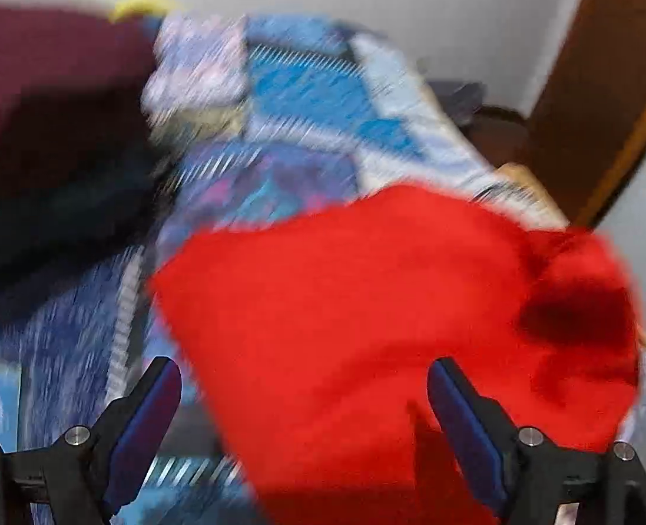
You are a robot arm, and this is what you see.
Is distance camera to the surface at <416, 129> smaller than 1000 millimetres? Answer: Yes
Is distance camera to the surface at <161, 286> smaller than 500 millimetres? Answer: Yes
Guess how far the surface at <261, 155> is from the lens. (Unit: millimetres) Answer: Roughly 330 millimetres from the viewpoint.
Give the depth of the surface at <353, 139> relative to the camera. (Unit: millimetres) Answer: Around 428 millimetres.
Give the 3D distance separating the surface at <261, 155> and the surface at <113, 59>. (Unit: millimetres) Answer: approx 171 millimetres
